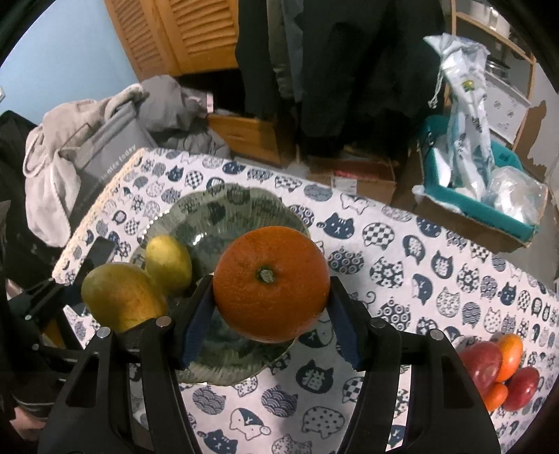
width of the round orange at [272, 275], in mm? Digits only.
55
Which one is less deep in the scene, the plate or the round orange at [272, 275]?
round orange
